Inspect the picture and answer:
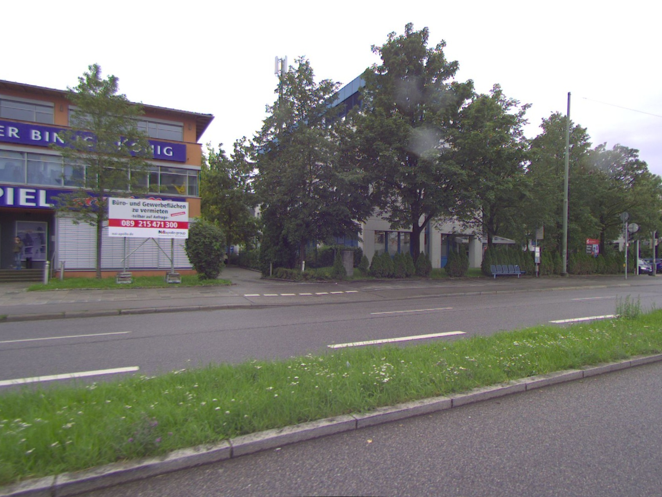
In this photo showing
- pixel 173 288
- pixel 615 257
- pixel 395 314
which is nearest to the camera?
pixel 395 314

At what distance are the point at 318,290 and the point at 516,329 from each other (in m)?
10.3

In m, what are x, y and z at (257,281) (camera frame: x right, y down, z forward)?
(-3.20, 1.40, 17.80)

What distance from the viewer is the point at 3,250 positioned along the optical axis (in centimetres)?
2271

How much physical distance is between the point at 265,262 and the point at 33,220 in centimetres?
1299

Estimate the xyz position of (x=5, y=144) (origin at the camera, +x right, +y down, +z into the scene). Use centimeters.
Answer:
(-1639, -506, 2105)

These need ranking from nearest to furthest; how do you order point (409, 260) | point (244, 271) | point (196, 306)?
point (196, 306) < point (409, 260) < point (244, 271)

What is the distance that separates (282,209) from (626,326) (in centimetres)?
1928

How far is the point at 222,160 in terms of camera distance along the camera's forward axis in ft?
122

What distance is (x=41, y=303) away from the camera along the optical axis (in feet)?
38.1

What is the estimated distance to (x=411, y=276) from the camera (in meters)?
22.2

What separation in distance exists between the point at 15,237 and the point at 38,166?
370 centimetres

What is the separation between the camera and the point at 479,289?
17.9 m

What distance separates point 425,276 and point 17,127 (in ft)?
73.5

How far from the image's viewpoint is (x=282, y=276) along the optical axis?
22.1 m

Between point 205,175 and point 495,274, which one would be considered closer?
point 495,274

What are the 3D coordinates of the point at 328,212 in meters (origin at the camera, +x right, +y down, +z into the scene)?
(-0.11, -1.84, 21.85)

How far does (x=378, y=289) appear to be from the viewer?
16.7 metres

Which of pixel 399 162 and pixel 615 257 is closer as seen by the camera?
pixel 399 162

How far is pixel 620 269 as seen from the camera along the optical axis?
32.4 metres

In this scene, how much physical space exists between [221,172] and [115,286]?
2248 centimetres

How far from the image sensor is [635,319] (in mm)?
7471
